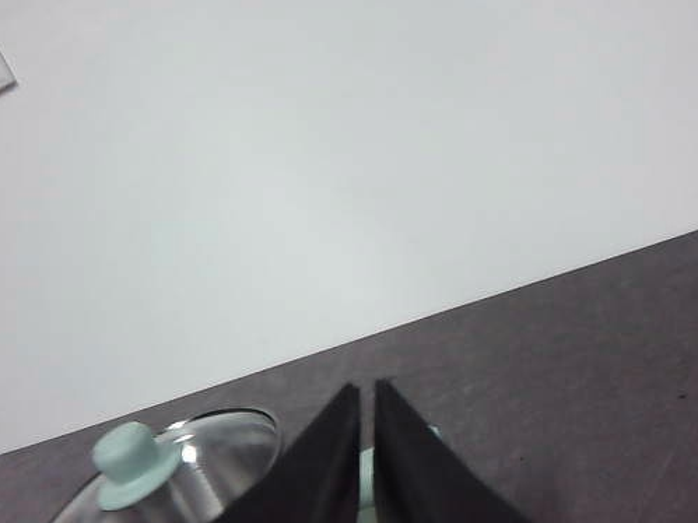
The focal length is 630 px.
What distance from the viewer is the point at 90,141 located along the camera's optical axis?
0.816 meters

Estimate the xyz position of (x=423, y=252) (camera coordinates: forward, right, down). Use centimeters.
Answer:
(77.9, 9.2, -1.1)

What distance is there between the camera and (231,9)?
72.6 cm

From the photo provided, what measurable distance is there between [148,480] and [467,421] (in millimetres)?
302

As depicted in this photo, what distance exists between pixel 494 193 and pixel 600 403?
309 mm

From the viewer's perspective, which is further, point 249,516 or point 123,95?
point 123,95

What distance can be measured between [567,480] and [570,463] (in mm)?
16

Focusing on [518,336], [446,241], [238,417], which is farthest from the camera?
[446,241]

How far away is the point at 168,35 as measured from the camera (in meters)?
0.750

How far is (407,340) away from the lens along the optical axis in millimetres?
760

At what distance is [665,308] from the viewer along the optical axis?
0.580 m

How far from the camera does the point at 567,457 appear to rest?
0.457 m

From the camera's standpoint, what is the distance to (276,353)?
34.33 inches

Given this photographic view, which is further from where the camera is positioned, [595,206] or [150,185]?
[150,185]

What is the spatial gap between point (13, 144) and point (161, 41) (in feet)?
0.842

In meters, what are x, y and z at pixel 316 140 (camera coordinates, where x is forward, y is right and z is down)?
(0.758, -0.039, -0.146)

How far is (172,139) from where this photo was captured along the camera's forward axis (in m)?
0.793

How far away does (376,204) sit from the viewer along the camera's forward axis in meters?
0.770

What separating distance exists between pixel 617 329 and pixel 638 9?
332 millimetres

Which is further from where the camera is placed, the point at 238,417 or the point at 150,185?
the point at 150,185

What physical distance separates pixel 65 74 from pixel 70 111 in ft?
0.145

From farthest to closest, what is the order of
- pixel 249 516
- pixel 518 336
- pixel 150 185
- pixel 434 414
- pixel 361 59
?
pixel 150 185, pixel 361 59, pixel 518 336, pixel 434 414, pixel 249 516

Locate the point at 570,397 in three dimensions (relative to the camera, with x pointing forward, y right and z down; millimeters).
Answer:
(519, 182, 113)
